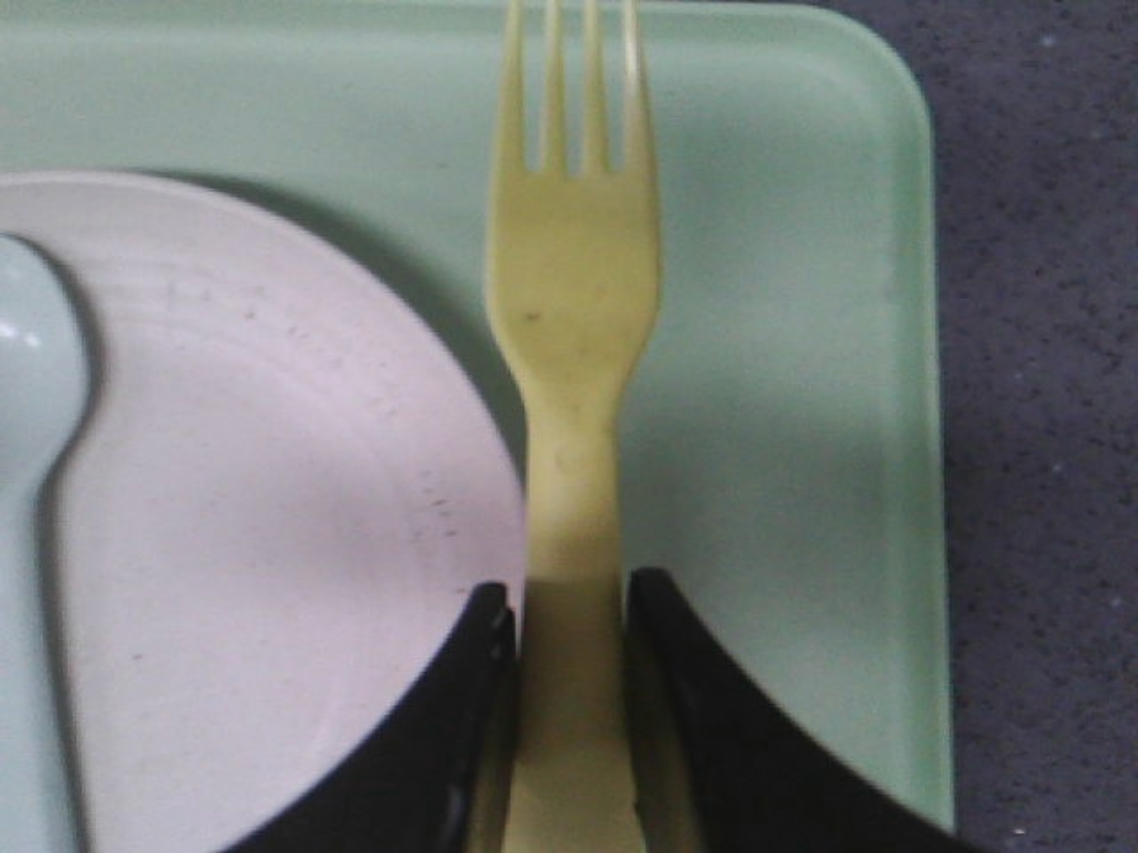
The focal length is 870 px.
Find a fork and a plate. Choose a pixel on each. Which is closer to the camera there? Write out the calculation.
Fork: at (575, 231), depth ≈ 12.4 cm
Plate: at (287, 505), depth ≈ 20.6 cm
Depths: 12.4 < 20.6
Closer: fork
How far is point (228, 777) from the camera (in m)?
0.20
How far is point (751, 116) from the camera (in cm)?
22.4
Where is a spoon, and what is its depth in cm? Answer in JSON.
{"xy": [45, 381], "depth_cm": 20.2}
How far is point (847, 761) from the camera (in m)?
0.21
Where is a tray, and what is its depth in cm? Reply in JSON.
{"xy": [779, 427], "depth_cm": 21.7}
